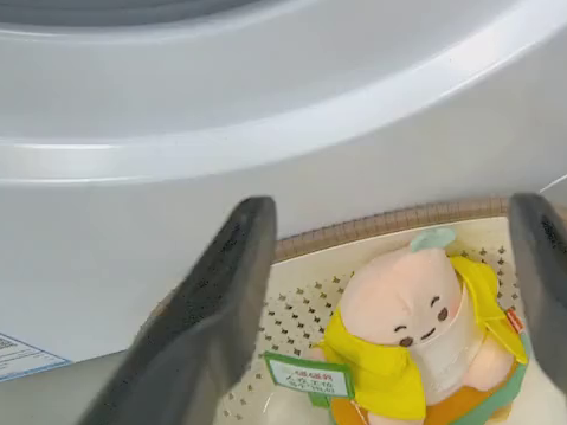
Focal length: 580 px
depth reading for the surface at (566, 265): 8 cm
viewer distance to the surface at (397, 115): 28 cm
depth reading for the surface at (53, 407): 54 cm
